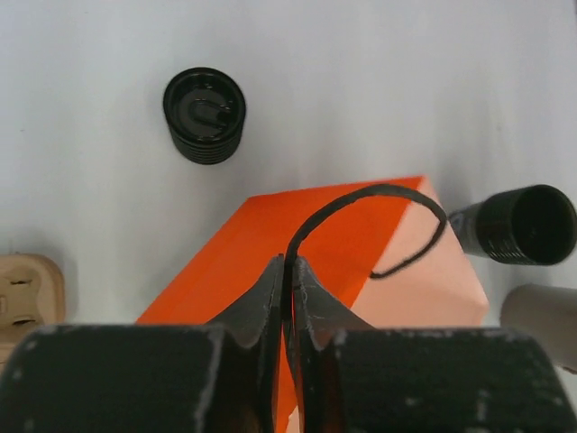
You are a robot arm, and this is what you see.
Operator: The black lid sits on which side of the fingers, left or right?
(A) left
(B) right
Robot: A
Operator: On which side, left or right, of the fingers is the black ribbed cup seen at 526,225?
(A) right
(B) left
Robot: A
Operator: Forward distance along the gripper's pointing direction, fingertips to the black lid?
(A) 276 mm
(B) 853 mm
(C) 485 mm
Robot: A
Operator: How far in the gripper's pointing direction does the black ribbed cup seen at 526,225 lie beyond the fingertips?
(A) 594 mm
(B) 108 mm
(C) 336 mm
(D) 190 mm
Robot: D
